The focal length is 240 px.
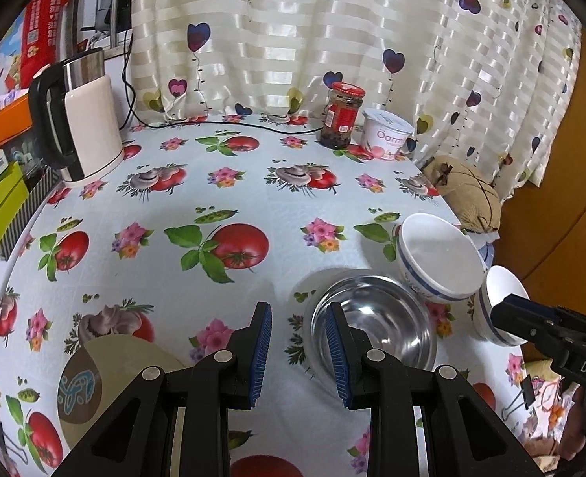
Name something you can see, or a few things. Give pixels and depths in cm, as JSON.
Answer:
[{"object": "curtain", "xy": [298, 42], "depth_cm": 39.7}, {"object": "fruit-print tablecloth", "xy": [258, 205], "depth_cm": 32.1}]

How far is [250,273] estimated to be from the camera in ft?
0.822

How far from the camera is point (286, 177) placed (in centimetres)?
37.3

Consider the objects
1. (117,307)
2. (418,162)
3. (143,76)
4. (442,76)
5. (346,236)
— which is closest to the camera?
(117,307)

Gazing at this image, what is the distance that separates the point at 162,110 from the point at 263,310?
1.825 feet

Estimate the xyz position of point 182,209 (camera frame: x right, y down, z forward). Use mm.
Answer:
(-146, -39, 297)

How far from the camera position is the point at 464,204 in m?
0.535

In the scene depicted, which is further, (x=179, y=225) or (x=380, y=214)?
(x=380, y=214)

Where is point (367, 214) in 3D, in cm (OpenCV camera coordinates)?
(10.9, -3.6, 34.3)

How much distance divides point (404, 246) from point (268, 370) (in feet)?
0.547

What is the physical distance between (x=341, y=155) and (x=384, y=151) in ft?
0.318

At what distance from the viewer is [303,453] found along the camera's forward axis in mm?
141

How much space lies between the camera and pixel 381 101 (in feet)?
1.738

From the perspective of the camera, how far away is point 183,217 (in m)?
0.288

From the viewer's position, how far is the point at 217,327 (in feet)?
0.677

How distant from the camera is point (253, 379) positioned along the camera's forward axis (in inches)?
2.69

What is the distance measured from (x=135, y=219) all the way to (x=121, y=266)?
0.075 m

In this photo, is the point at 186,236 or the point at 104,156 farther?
the point at 104,156
